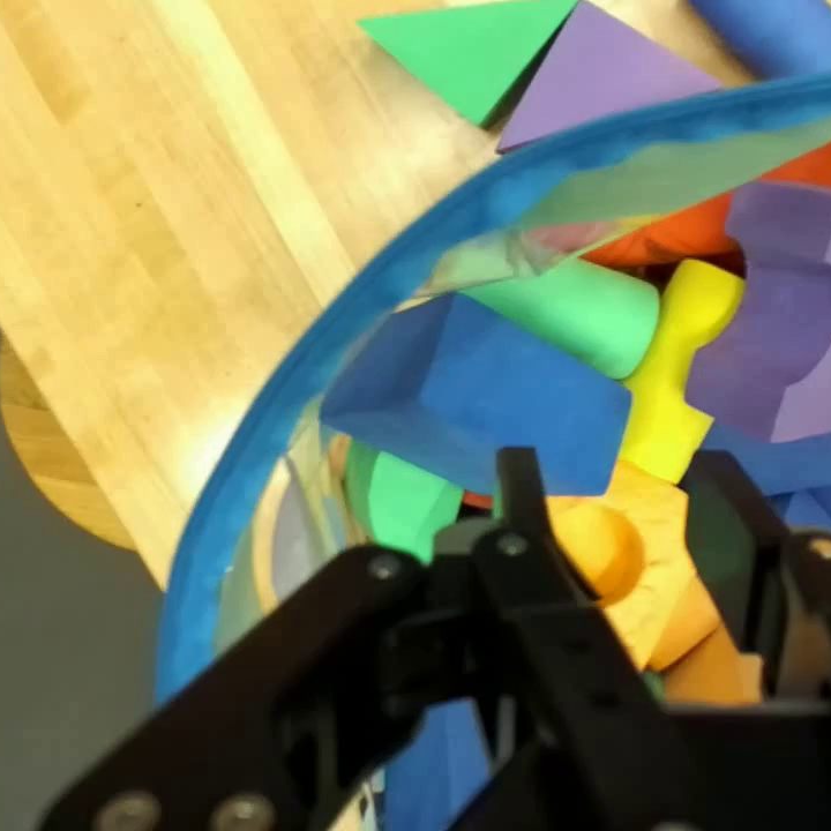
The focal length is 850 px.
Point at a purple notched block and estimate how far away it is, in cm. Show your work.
Position in the image: (784, 305)
Edges: (763, 440), (824, 188)
Span in the image = √((824 - 763)² + (440 - 188)²) = 259 px
Actual span ≈ 7.7 cm
Distance from the camera = focal length × actual span / span in the image = 850 × 7.7 / 259 = 25.3 cm
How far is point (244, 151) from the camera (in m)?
0.45
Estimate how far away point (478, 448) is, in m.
0.25
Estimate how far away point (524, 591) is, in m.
0.11
